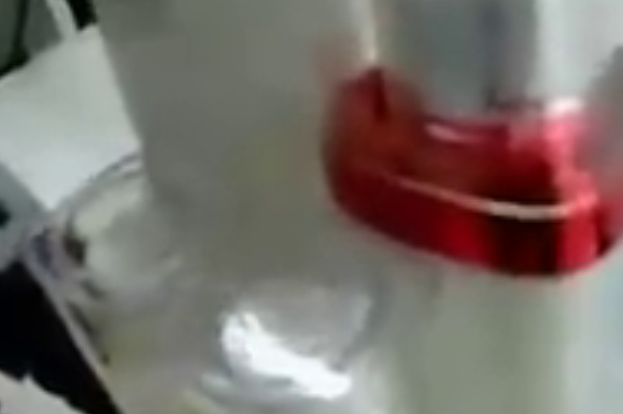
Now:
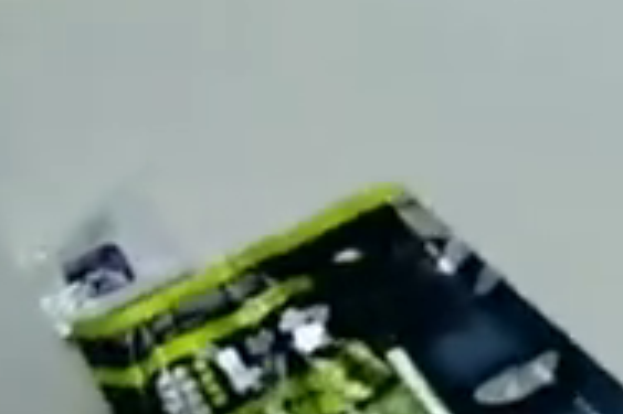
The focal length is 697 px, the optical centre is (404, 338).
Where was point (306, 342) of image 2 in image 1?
out of view
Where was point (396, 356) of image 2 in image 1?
out of view
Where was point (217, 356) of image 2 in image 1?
out of view
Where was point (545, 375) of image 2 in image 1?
out of view
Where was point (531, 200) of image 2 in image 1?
out of view
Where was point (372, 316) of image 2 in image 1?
out of view
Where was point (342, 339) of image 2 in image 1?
out of view
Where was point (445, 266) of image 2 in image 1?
out of view
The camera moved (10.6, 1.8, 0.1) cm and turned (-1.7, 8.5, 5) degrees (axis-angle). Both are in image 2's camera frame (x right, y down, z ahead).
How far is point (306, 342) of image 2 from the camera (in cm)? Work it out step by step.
Match in image 1: out of view, so can't triangulate
Depth by eye ≈ 18.8 cm
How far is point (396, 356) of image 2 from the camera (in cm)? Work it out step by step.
Match in image 1: out of view, so can't triangulate
Depth by eye ≈ 18.3 cm
